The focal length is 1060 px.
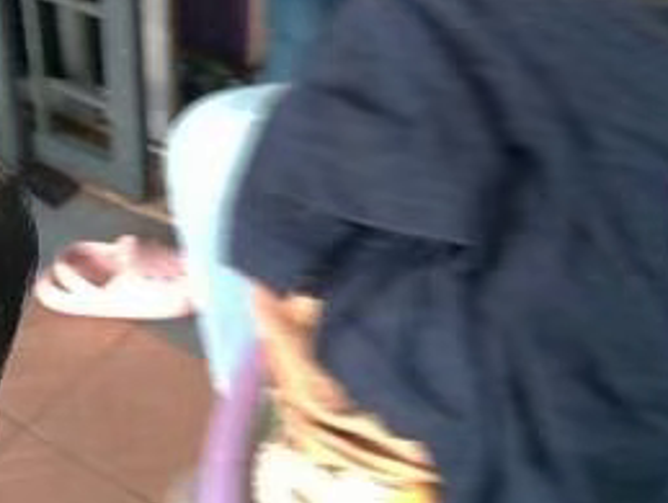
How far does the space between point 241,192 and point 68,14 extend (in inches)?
35.84

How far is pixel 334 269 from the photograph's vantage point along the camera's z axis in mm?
335

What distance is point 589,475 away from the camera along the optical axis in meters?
0.29

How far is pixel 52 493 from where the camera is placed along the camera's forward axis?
40.35 inches

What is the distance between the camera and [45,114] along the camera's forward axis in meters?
1.27

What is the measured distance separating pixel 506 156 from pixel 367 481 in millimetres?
110

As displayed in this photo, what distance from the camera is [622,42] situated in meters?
0.34

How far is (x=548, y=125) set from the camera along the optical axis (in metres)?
0.32

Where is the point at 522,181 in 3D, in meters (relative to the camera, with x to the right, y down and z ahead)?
(0.055, -0.021, 0.311)

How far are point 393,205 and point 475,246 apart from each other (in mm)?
27

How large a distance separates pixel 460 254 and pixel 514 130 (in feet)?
0.14

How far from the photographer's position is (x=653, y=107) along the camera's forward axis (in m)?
0.32

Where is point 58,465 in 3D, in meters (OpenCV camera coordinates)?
(-0.270, 0.208, 1.039)

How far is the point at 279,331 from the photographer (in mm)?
359

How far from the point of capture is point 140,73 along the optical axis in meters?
1.17

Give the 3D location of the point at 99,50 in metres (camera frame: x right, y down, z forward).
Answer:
(-0.275, -0.234, 1.203)

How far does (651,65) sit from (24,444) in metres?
0.86
